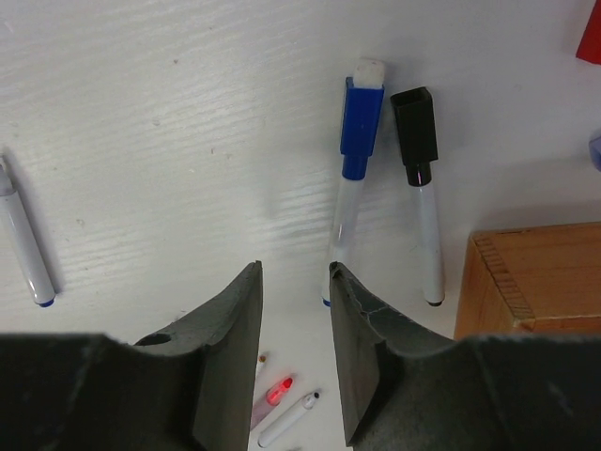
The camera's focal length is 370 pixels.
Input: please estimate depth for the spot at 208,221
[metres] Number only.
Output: 0.163
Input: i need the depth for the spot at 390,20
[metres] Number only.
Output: 0.114
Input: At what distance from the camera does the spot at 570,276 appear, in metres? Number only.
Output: 0.132
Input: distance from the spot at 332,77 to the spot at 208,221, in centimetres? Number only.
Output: 8.1
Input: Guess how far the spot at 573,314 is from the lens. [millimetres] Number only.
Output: 120
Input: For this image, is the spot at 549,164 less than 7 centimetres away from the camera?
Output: nope
